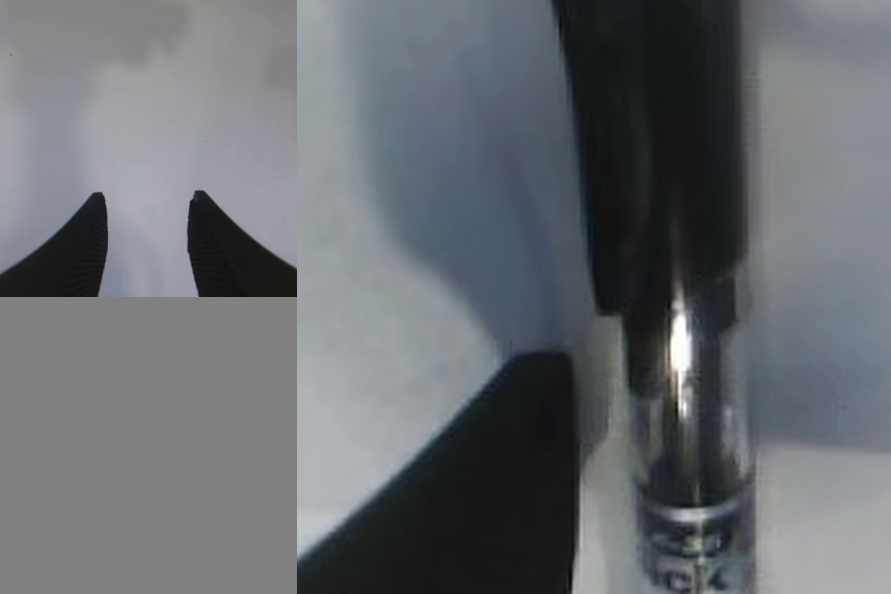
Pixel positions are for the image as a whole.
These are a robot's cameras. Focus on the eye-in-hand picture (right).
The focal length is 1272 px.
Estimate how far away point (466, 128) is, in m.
0.111
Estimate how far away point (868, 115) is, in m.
0.116
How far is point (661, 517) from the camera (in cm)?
11.8
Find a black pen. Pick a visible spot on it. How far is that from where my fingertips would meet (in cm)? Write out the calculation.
Where the fingertips would meet: at (809, 445), depth ≈ 12.0 cm
Black pen: at (673, 283), depth ≈ 10.9 cm
Forward = object depth - fingertip depth = 10.9 - 12.0 = -1.1 cm
Right of the fingertips ≈ -1.2 cm
Down from the fingertips ≈ -1.7 cm
Distance = sqrt(forward^2 + right^2 + down^2) = sqrt((-1.1)^2 + (-1.2)^2 + (-1.7)^2) = 2.4 cm
